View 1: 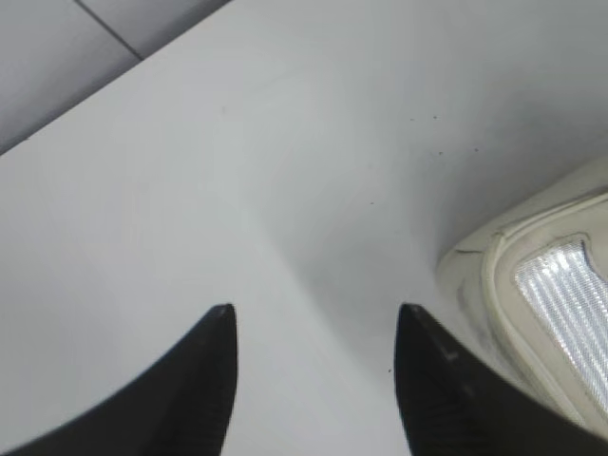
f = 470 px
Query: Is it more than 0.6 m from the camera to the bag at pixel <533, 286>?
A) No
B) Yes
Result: A
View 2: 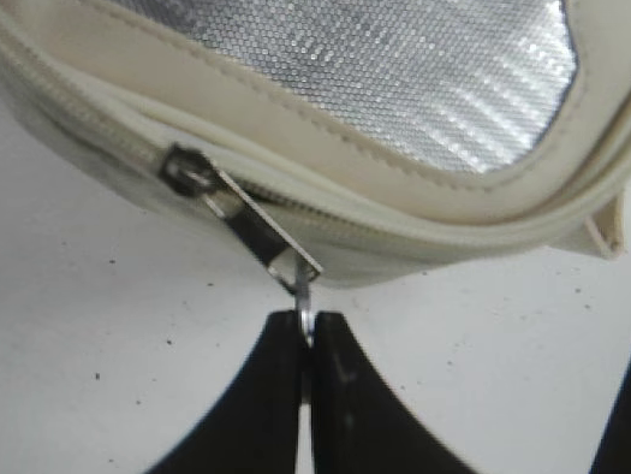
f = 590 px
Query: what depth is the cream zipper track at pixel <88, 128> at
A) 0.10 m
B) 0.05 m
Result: A
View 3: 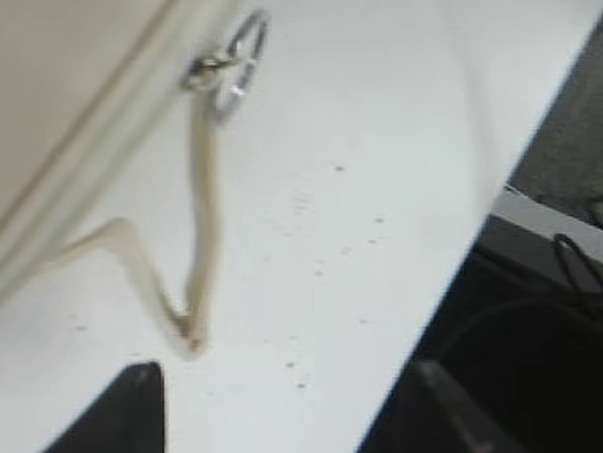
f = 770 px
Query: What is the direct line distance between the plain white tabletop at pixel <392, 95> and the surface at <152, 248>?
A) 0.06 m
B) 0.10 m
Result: B
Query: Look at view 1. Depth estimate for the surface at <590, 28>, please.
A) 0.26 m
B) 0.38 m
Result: B
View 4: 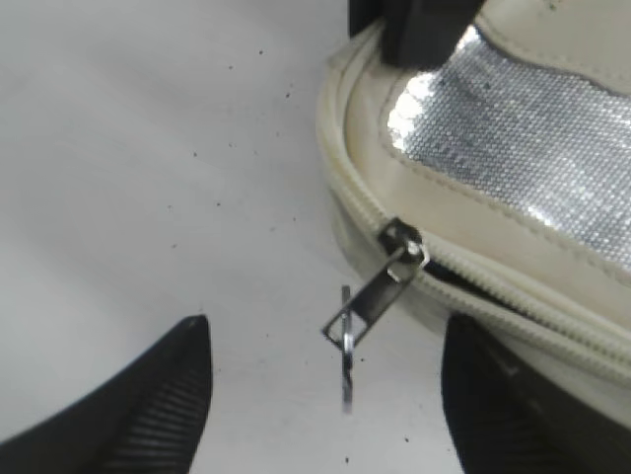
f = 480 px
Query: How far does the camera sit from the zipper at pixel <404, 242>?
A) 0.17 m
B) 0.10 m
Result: B
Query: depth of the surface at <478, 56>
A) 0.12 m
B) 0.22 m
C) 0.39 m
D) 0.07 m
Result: A
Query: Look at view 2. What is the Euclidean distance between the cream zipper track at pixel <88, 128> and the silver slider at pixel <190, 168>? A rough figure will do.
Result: 0.02 m
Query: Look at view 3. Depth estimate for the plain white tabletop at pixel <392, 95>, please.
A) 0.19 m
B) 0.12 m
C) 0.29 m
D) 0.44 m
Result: C
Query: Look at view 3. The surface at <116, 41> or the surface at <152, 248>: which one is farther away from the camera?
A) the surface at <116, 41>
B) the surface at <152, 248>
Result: B
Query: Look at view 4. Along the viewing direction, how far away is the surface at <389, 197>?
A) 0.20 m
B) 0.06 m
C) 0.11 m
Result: C
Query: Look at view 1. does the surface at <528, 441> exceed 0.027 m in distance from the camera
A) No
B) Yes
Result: B
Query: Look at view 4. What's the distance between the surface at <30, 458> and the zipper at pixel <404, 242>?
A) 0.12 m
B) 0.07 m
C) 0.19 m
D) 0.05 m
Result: B
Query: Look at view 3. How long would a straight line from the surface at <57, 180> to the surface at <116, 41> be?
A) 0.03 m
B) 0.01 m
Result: A
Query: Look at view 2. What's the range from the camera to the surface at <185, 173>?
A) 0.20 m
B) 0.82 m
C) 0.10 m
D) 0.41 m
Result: C
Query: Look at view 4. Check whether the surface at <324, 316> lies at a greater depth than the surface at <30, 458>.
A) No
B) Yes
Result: B
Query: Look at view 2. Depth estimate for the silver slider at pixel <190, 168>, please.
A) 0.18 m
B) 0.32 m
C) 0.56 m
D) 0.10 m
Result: D
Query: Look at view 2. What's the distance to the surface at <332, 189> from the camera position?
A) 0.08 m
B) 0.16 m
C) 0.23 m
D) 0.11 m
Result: D
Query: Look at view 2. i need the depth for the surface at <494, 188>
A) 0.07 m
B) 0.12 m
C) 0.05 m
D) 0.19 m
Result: B
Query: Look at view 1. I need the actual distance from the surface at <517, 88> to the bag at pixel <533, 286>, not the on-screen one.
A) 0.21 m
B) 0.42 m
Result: A
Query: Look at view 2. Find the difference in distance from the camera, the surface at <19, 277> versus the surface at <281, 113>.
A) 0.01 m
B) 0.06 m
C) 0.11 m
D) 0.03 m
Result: C
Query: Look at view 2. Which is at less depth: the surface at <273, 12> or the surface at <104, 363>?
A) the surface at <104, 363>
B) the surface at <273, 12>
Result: B
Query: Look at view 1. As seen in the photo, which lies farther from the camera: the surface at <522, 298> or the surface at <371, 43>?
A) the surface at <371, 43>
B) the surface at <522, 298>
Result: A
